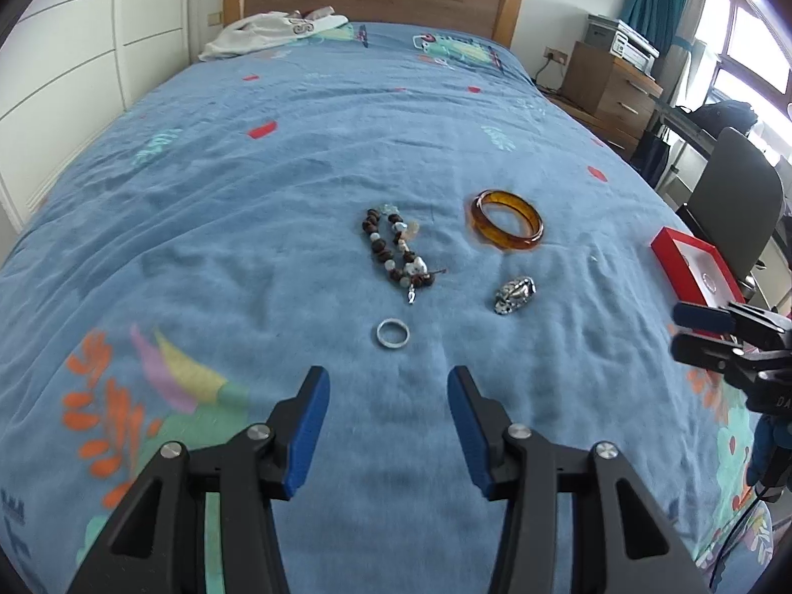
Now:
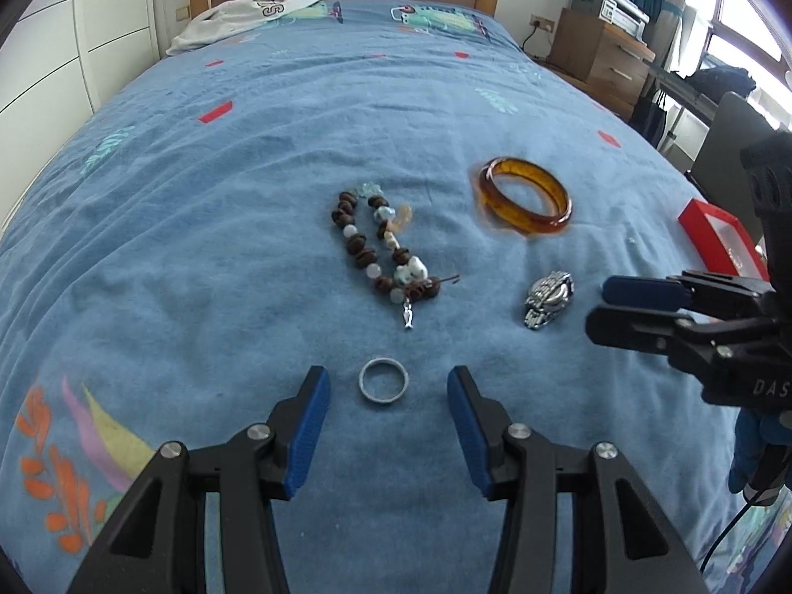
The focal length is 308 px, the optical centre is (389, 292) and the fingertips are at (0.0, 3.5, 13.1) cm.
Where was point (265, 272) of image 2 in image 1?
[314, 258]
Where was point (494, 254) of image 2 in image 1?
[476, 260]
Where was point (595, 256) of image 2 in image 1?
[556, 267]
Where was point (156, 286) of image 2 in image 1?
[226, 261]
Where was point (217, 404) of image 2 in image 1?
[276, 341]
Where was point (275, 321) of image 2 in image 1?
[320, 291]
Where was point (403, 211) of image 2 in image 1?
[412, 226]
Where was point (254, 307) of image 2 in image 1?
[305, 281]
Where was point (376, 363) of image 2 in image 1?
[388, 323]
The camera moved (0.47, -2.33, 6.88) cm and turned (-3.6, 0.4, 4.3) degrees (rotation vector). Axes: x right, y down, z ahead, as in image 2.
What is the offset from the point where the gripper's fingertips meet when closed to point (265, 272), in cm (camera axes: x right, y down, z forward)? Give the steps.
In image 1: (314, 258)
Lens distortion: too large to triangulate
Depth: about 14.9 cm
Right of the camera: about -6.4 cm
Down from the camera: about -1.0 cm
Offset = (right, down, depth) - fingertips = (-6.4, -1.0, 14.9) - (0.0, 3.5, 13.1) = (-6.4, -4.5, 1.8) cm
Between the fingers? no
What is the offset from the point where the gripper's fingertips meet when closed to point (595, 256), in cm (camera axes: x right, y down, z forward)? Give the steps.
In image 1: (556, 267)
Lens distortion: too large to triangulate
Depth: about 17.7 cm
Right of the camera: about 14.2 cm
Down from the camera: about -2.5 cm
Offset = (right, down, depth) - fingertips = (14.2, -2.5, 17.7) - (0.0, 3.5, 13.1) = (14.2, -6.0, 4.6) cm
Between the fingers? no
